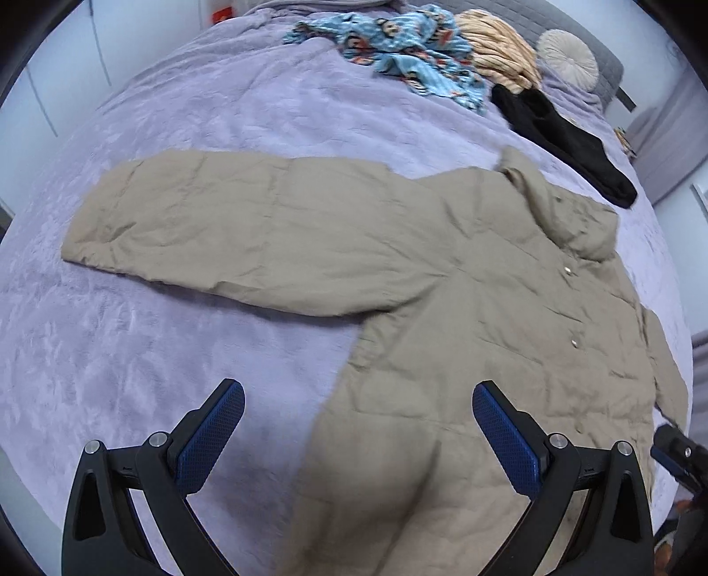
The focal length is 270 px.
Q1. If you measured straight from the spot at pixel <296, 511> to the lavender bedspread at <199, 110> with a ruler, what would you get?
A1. ~46.4 cm

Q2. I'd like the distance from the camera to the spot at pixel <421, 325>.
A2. It's 19.7 cm away.

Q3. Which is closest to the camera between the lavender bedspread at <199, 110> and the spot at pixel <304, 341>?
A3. The spot at pixel <304, 341>.

